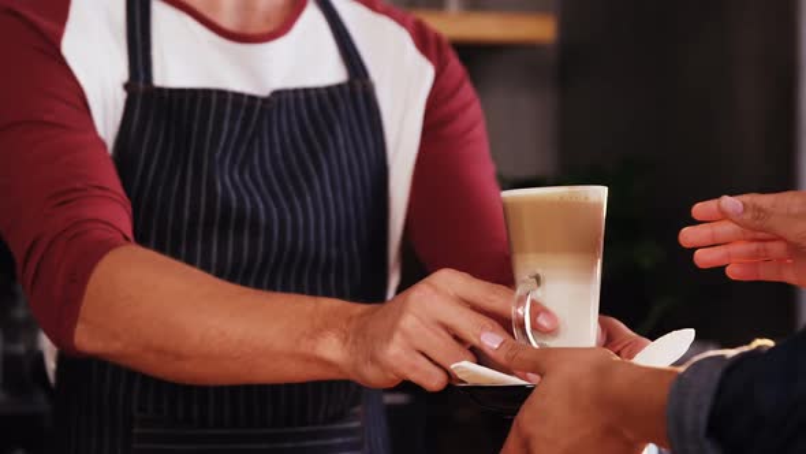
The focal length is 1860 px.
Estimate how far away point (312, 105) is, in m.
2.02
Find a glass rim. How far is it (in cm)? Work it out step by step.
Pixel: (553, 190)
Opposite edges: (502, 192), (607, 188)
Size in the image = sqrt((607 - 502)**2 + (192 - 188)**2) = 105 px
Real size ~ 8.6 cm
Depth = focal length * real size / size in the image = 1860 * 8.6 / 105 = 152.3 cm
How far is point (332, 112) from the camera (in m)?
2.01
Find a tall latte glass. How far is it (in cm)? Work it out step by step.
Pixel: (556, 260)
Opposite edges: (555, 188), (559, 346)
Size in the image = sqrt((559 - 555)**2 + (346 - 188)**2) = 158 px
Real size ~ 12.9 cm
Depth = focal length * real size / size in the image = 1860 * 12.9 / 158 = 151.9 cm
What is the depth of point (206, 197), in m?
1.91
